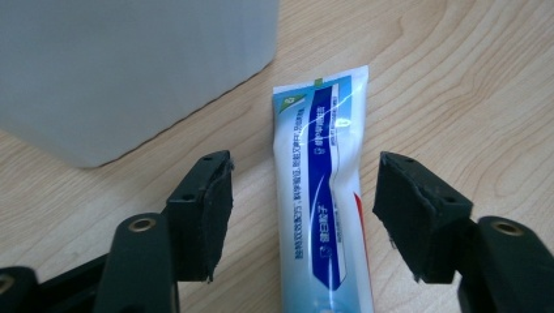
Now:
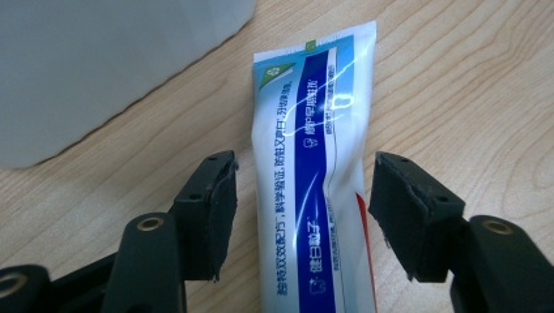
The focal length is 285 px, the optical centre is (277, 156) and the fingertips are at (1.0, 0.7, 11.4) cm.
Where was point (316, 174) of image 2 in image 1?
[324, 173]
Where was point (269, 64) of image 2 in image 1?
[286, 95]
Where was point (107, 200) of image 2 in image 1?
[154, 196]
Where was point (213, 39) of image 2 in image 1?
[243, 75]
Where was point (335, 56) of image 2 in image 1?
[337, 90]
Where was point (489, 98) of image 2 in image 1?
[458, 126]
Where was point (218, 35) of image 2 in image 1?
[247, 72]
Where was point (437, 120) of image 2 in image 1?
[417, 142]
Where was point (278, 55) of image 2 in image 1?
[293, 88]
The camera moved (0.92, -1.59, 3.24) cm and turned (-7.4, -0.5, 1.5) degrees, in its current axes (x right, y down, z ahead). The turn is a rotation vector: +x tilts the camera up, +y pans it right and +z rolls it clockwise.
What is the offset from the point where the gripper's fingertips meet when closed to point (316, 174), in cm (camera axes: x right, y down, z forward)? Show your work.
Match in image 1: (324, 173)
Lens distortion: small
With the camera's turn undone = (324, 173) rotated by (7.4, 0.5, -1.5) degrees = (327, 135)
Shift in y = 135 - 174 = -39 px
Pixels from centre = 135 - 156 = -21 px
Depth = (focal length * move down - pixels from centre * move ahead) / shift = (285 * (-1.59) - (-21) * 3.24) / (-39) = (-453.15 - (-68.04)) / (-39) = -385.11 / (-39) = 9.9 cm
Right of the camera = (x - centre x) * depth / focal length = (316 - 277) * 9.9 / 285 = 1.4 cm
Down from the camera = (y - centre y) * depth / focal length = (174 - 156) * 9.9 / 285 = 0.6 cm
Offset = (right, down, depth) - fingertips = (1.4, 0.6, 9.9) - (1.0, 0.7, 11.4) = (0.4, -0.1, -1.5) cm
Would closing now pinch that exact spot? yes
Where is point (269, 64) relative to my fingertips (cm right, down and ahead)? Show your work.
Match in image 1: (286, 95)
Lens distortion: small
With the camera's turn undone = (286, 95) rotated by (7.4, 0.5, -1.5) degrees = (287, 55)
Shift in x = 287 - 269 = 18 px
Pixels from centre = 287 - 277 = 10 px
Depth = (focal length * move right - pixels from centre * move ahead) / shift = (285 * 0.92 - 10 * 3.24) / 18 = (262.2 - 32.4) / 18 = 229.8 / 18 = 12.8 cm
Right of the camera = (x - centre x) * depth / focal length = (269 - 277) * 12.8 / 285 = -0.4 cm
Down from the camera = (y - centre y) * depth / focal length = (64 - 156) * 12.8 / 285 = -4.1 cm
Offset = (right, down, depth) - fingertips = (-0.4, -4.1, 12.8) - (1.0, 0.7, 11.4) = (-1.4, -4.8, 1.4) cm
Would closing now pinch that exact spot? no
